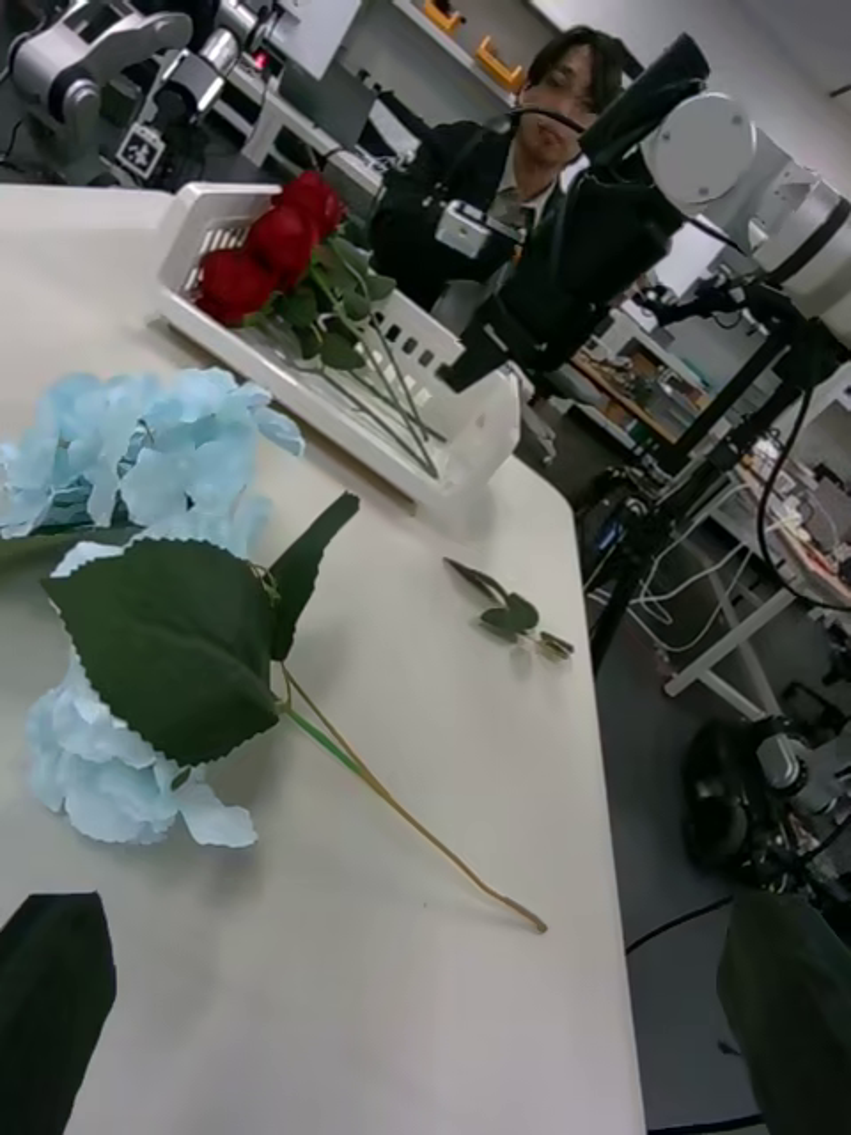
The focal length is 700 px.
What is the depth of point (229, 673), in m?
0.269
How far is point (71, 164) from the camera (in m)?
1.911
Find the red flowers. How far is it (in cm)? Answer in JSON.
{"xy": [266, 249], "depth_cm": 68.6}
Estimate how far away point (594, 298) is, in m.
0.554
